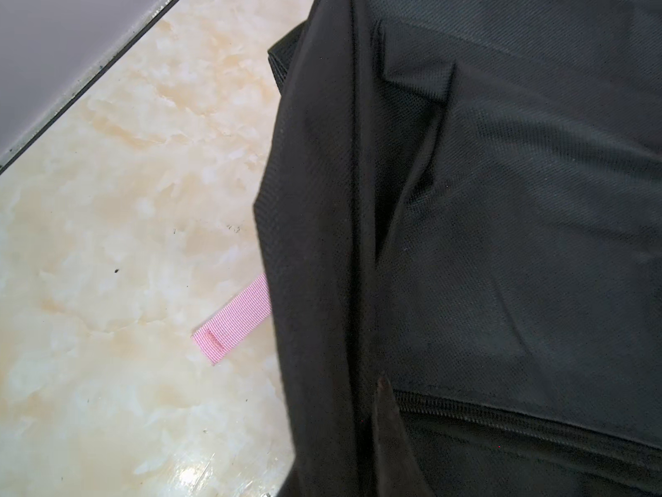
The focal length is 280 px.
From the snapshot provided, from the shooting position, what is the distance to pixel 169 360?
0.199 m

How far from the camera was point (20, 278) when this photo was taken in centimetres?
21.0

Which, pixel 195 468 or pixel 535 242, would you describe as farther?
pixel 195 468

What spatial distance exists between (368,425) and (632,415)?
13.9cm

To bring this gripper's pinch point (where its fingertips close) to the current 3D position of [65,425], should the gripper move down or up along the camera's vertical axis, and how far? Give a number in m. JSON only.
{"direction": "down", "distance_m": 0.057}

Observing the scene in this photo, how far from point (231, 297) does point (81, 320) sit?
101mm

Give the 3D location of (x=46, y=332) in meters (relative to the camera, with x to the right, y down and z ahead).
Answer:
(-0.194, 0.053, 0.202)

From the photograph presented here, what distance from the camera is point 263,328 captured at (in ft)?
0.674

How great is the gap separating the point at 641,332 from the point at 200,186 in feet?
0.960

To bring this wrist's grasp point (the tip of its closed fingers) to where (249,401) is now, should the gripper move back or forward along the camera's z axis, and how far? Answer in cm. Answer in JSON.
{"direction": "forward", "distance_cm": 9.8}

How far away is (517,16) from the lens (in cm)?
11.8

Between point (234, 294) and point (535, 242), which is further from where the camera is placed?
point (234, 294)

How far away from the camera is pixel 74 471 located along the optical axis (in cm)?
18.4

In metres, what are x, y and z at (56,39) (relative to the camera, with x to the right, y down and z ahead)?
(-0.245, -0.175, 0.257)

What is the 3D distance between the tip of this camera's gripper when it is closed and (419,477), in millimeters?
40

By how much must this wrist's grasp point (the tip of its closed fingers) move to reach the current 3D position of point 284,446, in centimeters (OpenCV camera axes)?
(-3.6, 7.4, 9.2)

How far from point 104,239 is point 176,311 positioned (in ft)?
0.256

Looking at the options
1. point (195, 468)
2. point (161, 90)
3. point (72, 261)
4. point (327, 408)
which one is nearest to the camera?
point (327, 408)

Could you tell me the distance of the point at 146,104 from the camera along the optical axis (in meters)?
0.249

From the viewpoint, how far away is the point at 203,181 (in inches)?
9.14

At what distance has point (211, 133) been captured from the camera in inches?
9.56

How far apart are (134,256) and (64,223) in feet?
0.194

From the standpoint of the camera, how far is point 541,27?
0.121m

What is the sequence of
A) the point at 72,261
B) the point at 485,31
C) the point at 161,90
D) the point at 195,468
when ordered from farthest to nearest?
the point at 161,90 > the point at 72,261 > the point at 195,468 > the point at 485,31

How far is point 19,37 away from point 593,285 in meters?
0.443

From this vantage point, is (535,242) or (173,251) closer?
(535,242)

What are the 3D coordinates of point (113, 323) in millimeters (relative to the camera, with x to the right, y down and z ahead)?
(-151, 49, 205)
